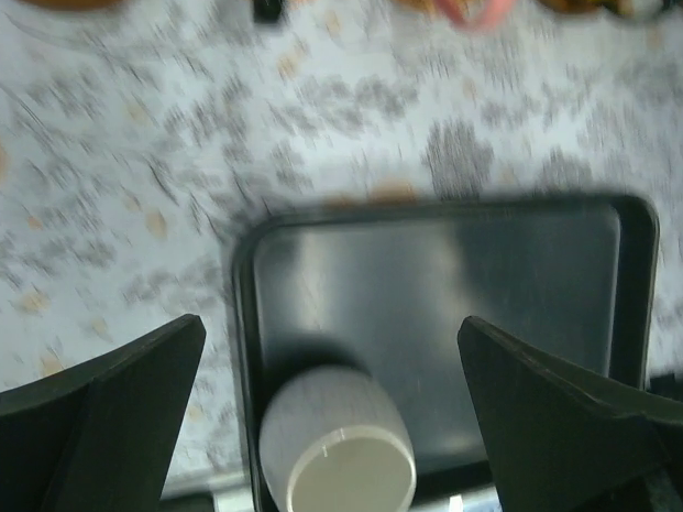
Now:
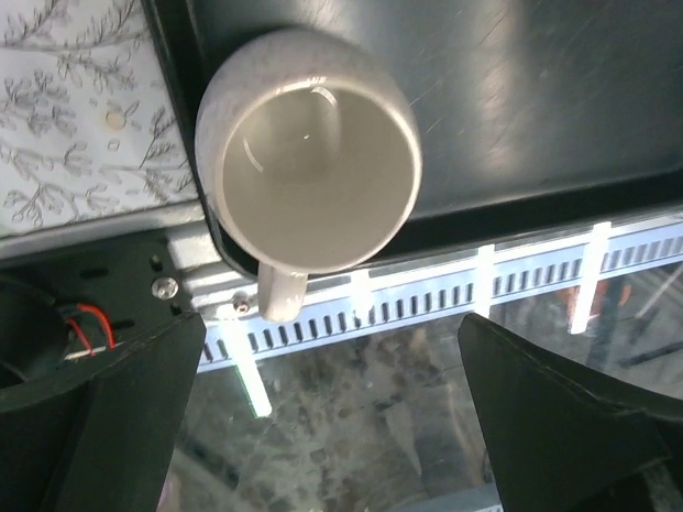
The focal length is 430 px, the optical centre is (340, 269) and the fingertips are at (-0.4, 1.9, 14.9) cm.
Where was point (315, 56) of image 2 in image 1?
[353, 413]
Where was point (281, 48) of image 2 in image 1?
[330, 400]
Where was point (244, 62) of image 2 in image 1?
[307, 406]
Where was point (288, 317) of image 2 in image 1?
out of view
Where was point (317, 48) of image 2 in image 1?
[352, 401]
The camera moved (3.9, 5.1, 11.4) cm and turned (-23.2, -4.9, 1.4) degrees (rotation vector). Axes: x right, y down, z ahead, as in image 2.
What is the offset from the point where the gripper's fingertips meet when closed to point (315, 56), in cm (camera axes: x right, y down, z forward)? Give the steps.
Same point in image 1: (353, 413)
Lens distortion: small
Corrected for the turn = (353, 413) rotated by (23.2, 4.9, -1.4) degrees = (390, 233)
Shift in y = 233 - 56 = 177 px
Pixels from centre = 233 - 269 = -36 px
Depth = (focal length * move down - pixels from centre * move ahead) / shift = (430 * 5.1 - (-36) * 11.4) / 177 = (2193 - (-410.4)) / 177 = 2603.4 / 177 = 14.7 cm
Right of the camera = (x - centre x) * depth / focal length = (315 - 340) * 14.7 / 430 = -0.9 cm
Down from the camera = (y - centre y) * depth / focal length = (56 - 269) * 14.7 / 430 = -7.3 cm
From the fingertips = (right, down, depth) - fingertips = (-0.9, -7.3, 14.7) - (-0.4, 1.9, 14.9) = (-0.5, -9.2, -0.2) cm
Is that point where the fingertips would close? no
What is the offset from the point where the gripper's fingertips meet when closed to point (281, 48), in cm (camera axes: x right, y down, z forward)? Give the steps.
Same point in image 1: (330, 400)
Lens distortion: small
Corrected for the turn = (330, 400) rotated by (23.2, 4.9, -1.4) degrees = (368, 222)
Shift in y = 222 - 48 = 174 px
Pixels from centre = 222 - 269 = -47 px
Depth = (focal length * move down - pixels from centre * move ahead) / shift = (430 * 5.1 - (-47) * 11.4) / 174 = (2193 - (-535.8)) / 174 = 2728.8 / 174 = 15.7 cm
Right of the camera = (x - centre x) * depth / focal length = (281 - 340) * 15.7 / 430 = -2.2 cm
Down from the camera = (y - centre y) * depth / focal length = (48 - 269) * 15.7 / 430 = -8.1 cm
From the fingertips = (right, down, depth) - fingertips = (-2.2, -8.1, 15.7) - (-0.4, 1.9, 14.9) = (-1.8, -10.0, 0.8) cm
Is that point where the fingertips would close? no
